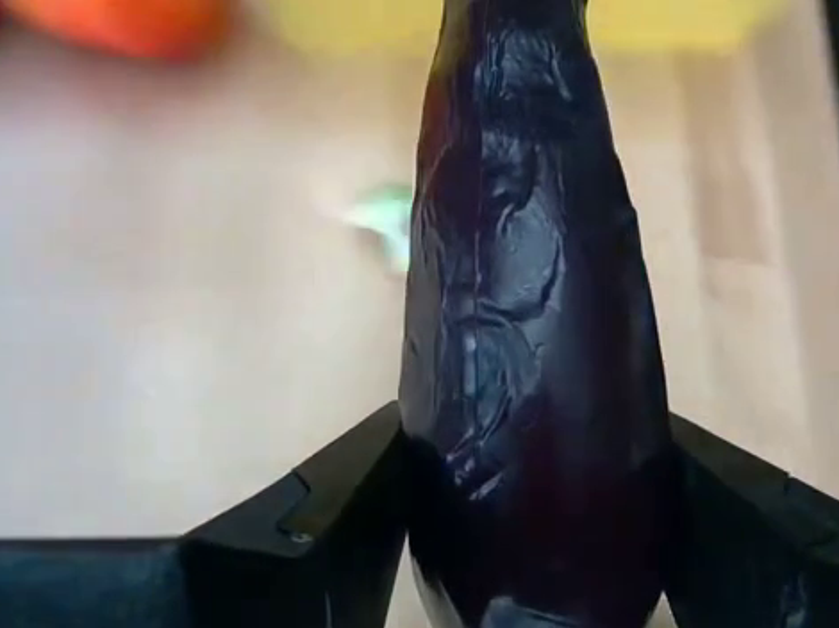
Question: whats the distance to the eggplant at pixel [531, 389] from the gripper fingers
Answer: Estimated at 0.034 m.

